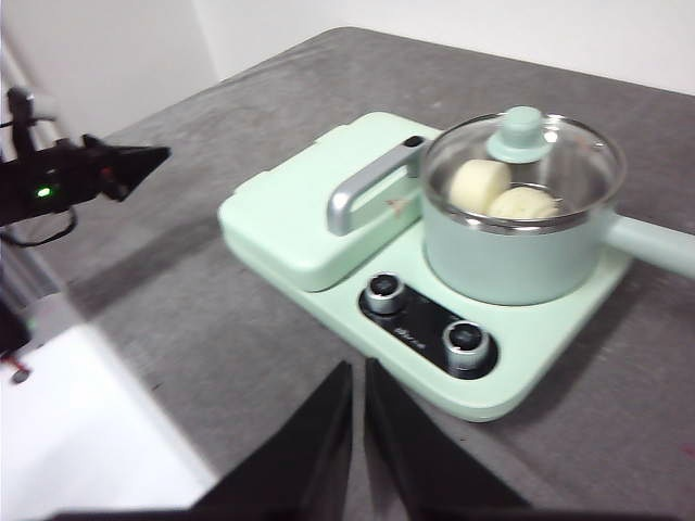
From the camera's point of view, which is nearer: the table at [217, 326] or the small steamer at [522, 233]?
The small steamer
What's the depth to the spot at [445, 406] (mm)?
367 millimetres
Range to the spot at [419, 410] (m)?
0.095 metres
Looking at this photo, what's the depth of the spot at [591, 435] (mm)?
377 millimetres
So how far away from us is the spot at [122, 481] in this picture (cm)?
40.2 centimetres
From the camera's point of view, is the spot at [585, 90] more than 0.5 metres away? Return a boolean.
True
